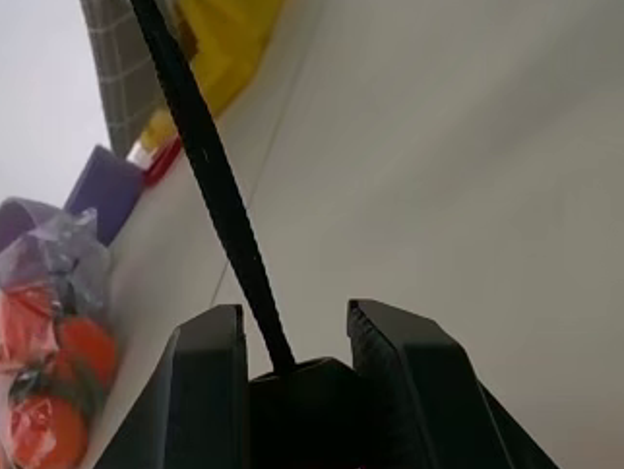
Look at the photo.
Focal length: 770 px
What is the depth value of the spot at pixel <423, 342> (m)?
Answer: 0.083
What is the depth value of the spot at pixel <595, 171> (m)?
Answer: 0.187
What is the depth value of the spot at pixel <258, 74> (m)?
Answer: 0.570
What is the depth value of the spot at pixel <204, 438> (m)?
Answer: 0.067
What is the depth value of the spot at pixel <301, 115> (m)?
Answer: 0.416
